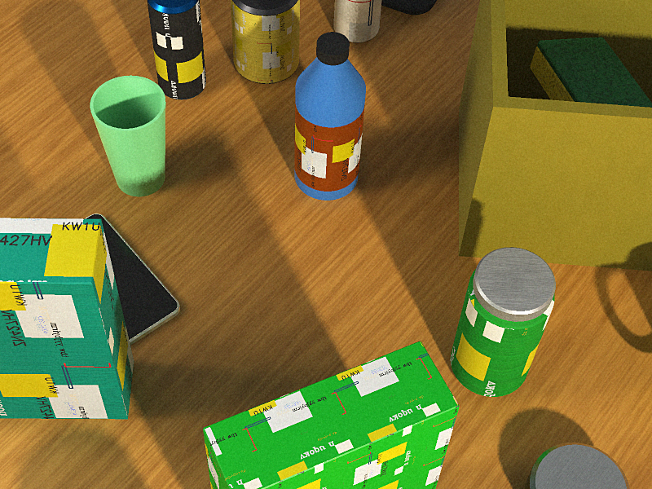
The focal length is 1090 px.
The distance between the lens and the cup seen at [134, 145] is 1040 millimeters.
In terms of distance to the camera, between the sponge seen at [585, 72] and point [25, 91] the larger belongs to point [25, 91].
Point [482, 206] is at a depth of 1020 millimeters.
